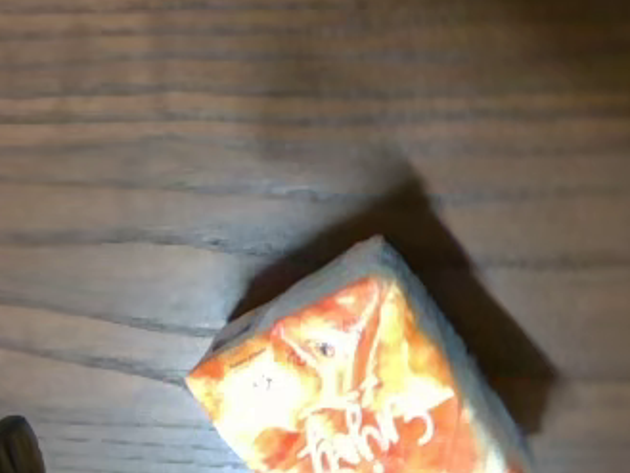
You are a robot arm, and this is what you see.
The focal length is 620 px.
does the point at (203,253) exceed 0.08 m in distance from the camera Yes.
does the point at (290,305) exceed 0.08 m in distance from the camera Yes.
does the point at (228,464) exceed 0.4 m in distance from the camera No.
does the point at (514,269) exceed 0.2 m in distance from the camera No.
does the point at (257,292) exceed 0.09 m in distance from the camera Yes.
does the point at (326,424) exceed 0.1 m in distance from the camera Yes.
